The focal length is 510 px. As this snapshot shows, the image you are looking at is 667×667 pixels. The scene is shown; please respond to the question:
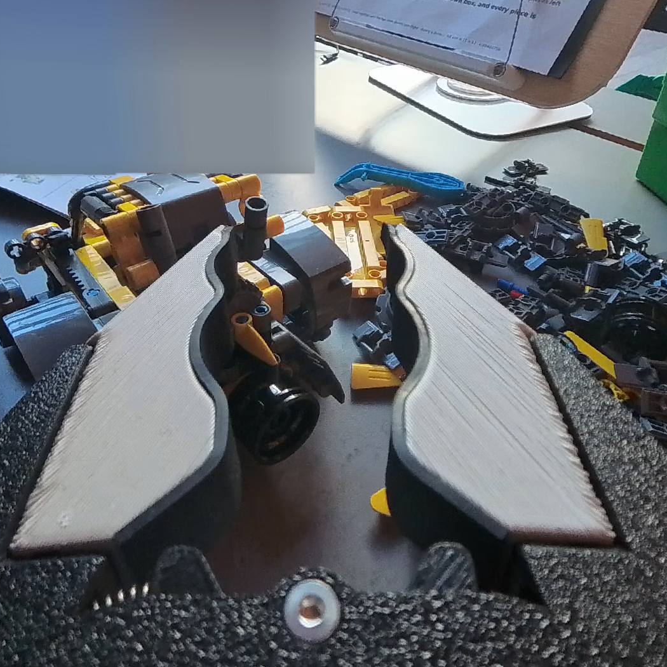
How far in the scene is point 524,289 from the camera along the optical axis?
30.1 centimetres

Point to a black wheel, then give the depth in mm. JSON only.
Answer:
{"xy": [277, 419], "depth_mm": 190}

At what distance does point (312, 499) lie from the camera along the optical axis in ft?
0.67

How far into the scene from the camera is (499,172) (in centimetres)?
42.8

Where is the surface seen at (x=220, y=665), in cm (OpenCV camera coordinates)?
(-1.1, 3.0, 5.1)

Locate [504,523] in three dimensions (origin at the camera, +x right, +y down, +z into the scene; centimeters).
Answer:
(2.1, 2.3, 6.7)

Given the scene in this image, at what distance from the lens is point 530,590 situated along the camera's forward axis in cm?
6.3

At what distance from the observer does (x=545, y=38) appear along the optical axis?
0.39 m

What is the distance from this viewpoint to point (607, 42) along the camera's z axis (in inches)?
14.78

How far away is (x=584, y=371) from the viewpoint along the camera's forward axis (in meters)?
0.09

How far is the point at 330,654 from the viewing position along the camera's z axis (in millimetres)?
52
